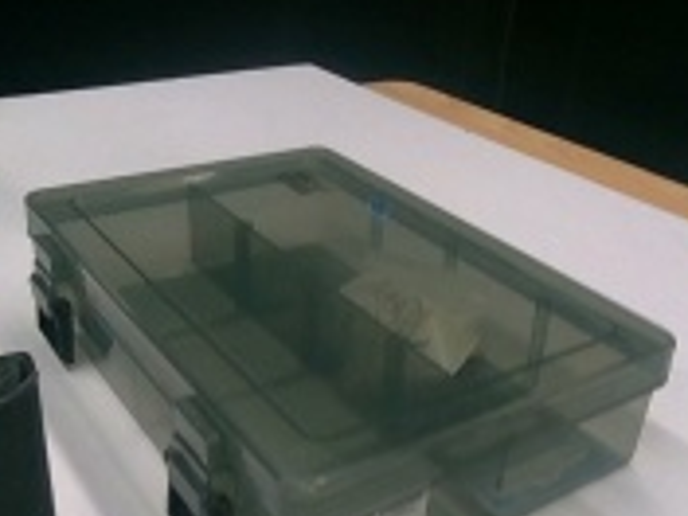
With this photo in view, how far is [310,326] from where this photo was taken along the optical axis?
0.295m

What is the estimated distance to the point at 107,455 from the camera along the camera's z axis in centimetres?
25.9

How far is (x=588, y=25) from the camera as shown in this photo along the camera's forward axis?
4.797ft

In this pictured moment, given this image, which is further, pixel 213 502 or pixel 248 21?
pixel 248 21

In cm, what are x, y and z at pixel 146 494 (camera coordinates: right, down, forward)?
(-5.7, 6.9, 24.4)

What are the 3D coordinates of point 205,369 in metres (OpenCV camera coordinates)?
(-0.035, 0.029, 0.218)

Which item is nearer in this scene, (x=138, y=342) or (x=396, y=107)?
(x=138, y=342)

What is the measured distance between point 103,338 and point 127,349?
3.6 cm

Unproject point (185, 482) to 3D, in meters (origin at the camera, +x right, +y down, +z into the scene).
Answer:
(-0.039, 0.057, 0.212)

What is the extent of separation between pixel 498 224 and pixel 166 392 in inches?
9.93

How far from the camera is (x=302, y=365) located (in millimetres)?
304

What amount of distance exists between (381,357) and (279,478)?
84 millimetres

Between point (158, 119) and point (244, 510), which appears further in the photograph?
point (158, 119)

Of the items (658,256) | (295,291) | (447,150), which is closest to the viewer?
(295,291)

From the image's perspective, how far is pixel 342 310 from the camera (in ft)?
0.900

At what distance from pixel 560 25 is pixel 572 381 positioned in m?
1.366

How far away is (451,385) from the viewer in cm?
22.9

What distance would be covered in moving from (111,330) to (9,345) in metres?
0.074

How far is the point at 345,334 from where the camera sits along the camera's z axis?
0.905 feet

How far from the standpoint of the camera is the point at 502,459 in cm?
21.5

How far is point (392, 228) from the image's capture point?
1.148 feet

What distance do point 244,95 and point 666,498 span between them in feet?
1.487

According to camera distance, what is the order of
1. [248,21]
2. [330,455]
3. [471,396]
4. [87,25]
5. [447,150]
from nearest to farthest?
[330,455]
[471,396]
[447,150]
[87,25]
[248,21]
